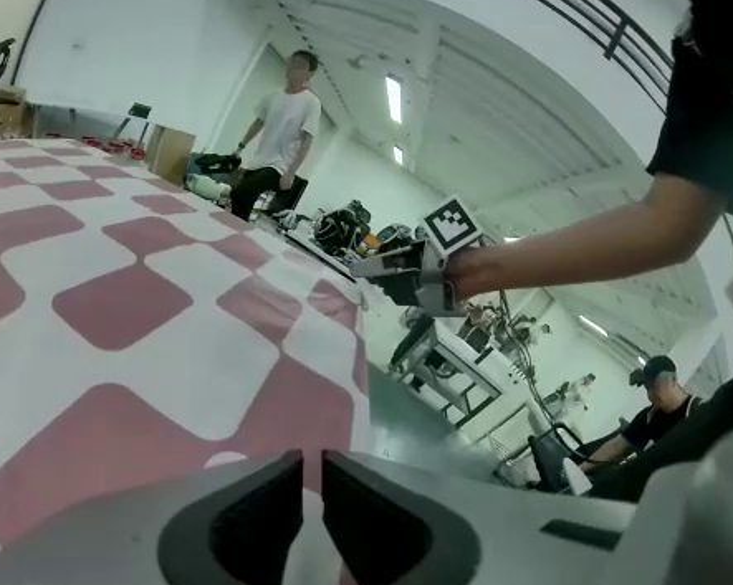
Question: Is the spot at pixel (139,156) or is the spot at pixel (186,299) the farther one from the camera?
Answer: The spot at pixel (139,156) is further.

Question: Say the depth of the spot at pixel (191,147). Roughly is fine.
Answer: About 2.4 m from the camera.

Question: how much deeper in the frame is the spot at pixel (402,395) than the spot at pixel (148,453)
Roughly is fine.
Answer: Depth difference is 1.7 m.

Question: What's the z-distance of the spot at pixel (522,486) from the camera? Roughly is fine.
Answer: Depth: 1.6 m.

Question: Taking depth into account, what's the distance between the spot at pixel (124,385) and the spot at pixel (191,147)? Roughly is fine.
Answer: roughly 3.6 m

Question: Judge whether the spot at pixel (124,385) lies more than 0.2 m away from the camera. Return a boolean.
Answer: False

